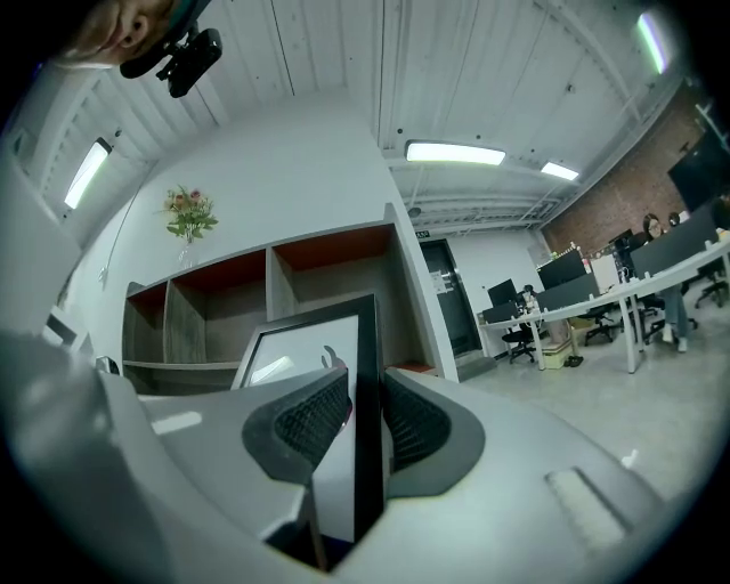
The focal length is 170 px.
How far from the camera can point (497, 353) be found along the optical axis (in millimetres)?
2711

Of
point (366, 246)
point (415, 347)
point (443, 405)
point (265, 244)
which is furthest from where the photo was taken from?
point (366, 246)

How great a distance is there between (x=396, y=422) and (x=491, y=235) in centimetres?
454.6

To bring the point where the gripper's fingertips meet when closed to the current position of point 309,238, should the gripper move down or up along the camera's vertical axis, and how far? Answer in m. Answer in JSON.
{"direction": "up", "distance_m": 0.141}

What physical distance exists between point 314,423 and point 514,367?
3300mm

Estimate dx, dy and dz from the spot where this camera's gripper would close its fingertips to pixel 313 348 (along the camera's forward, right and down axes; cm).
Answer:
(3.2, -3.8, 0.0)

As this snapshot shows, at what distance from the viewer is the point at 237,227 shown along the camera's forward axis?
469 millimetres

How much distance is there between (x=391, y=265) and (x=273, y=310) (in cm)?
28.0

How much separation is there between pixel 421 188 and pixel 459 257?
174.7 centimetres

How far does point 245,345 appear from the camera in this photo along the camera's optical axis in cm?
36.9

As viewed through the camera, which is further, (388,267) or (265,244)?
(388,267)

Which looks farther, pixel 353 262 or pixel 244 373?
pixel 353 262

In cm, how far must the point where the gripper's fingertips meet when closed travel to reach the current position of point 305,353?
5.5

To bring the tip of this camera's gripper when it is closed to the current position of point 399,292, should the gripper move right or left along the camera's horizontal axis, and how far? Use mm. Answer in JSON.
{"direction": "right", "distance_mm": 85}

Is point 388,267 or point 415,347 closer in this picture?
point 415,347

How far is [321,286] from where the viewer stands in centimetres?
41.3

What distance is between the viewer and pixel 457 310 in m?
2.938

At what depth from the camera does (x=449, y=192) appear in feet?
7.693

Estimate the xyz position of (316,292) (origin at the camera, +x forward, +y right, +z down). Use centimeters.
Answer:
(40.9, -12.0, 1.6)

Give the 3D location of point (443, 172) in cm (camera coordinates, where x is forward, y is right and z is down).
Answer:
(199.0, 105.6, -155.0)

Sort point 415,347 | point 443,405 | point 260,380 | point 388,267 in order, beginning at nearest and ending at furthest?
point 443,405
point 260,380
point 415,347
point 388,267

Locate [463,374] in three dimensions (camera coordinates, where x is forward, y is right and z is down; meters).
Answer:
(2.342, 1.552, 1.411)

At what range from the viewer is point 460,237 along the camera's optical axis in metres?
3.424

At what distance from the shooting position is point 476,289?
3.068m

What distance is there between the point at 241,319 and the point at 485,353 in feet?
12.090

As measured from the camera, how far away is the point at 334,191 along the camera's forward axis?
1.667 ft

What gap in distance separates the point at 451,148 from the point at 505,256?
3119mm
